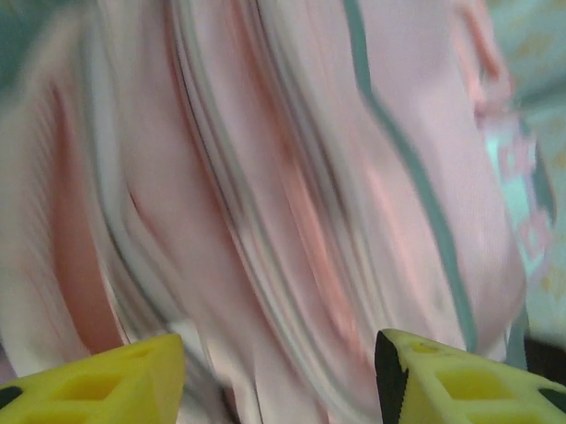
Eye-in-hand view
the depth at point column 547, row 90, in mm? 686 mm
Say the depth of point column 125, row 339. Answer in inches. 5.9 in
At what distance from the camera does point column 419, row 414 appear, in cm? 6.4 cm
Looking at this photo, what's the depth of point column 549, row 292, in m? 0.630 m
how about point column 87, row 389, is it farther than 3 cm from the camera yes
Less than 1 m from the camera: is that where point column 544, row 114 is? yes
